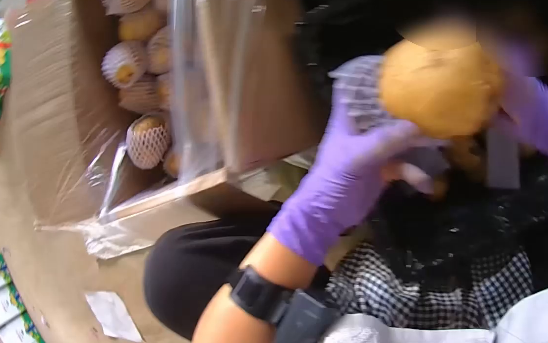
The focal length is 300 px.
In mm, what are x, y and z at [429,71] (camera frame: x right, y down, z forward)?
(96, -63, 164)

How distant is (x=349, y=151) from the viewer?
0.678ft

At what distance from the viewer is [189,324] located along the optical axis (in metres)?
0.281

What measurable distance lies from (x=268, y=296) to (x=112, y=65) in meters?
0.418

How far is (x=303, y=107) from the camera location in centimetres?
35.1

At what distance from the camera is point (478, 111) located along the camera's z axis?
0.162 metres

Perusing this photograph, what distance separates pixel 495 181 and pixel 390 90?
1.047 ft

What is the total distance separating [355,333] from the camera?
0.651ft

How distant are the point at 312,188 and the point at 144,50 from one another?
1.291 feet

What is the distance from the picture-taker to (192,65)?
31.1 centimetres

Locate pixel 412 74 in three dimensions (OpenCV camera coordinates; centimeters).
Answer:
(8.8, -6.4, 17.4)

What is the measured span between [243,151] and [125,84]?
28.0 centimetres

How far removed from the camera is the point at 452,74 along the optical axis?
0.155 meters

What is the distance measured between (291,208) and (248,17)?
22.0cm

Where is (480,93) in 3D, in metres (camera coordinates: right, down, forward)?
(0.129, -0.051, 0.154)

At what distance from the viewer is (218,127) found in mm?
315

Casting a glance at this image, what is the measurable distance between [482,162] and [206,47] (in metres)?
0.434

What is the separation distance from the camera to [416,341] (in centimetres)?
21.0
